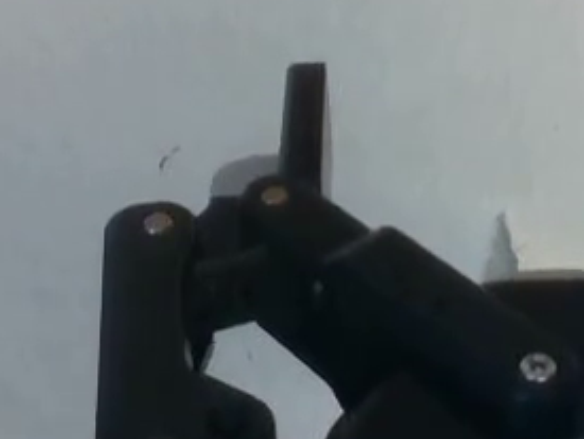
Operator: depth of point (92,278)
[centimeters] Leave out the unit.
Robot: 64.0
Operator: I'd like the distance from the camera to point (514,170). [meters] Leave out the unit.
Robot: 0.578
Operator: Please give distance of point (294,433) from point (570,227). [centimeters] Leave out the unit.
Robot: 19.6
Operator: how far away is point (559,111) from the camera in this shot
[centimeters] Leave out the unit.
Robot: 55.7
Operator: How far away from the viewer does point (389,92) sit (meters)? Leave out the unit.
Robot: 0.559
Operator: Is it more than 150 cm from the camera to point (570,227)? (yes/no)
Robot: no
